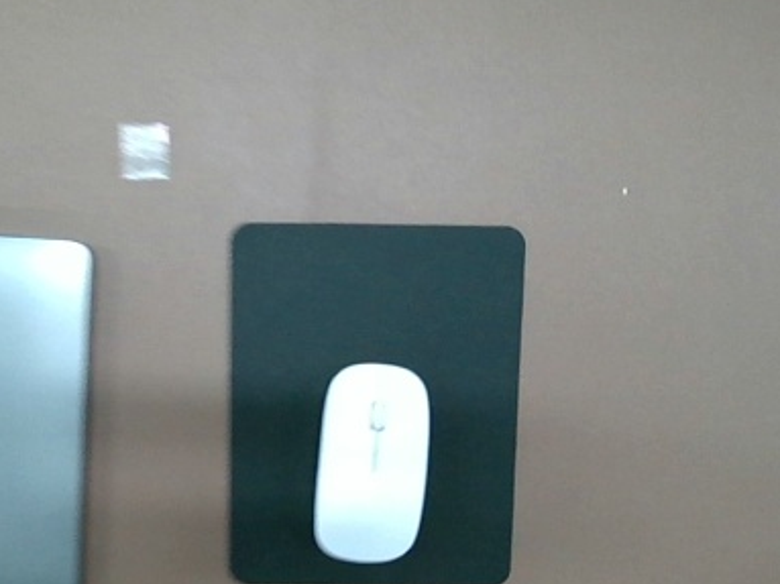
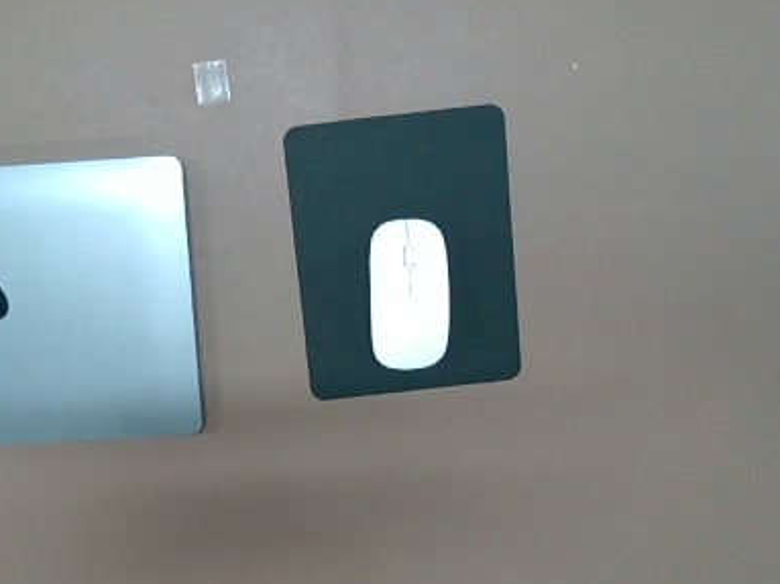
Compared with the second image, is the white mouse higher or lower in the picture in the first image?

Lower

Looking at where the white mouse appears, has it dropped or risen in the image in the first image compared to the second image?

Dropped

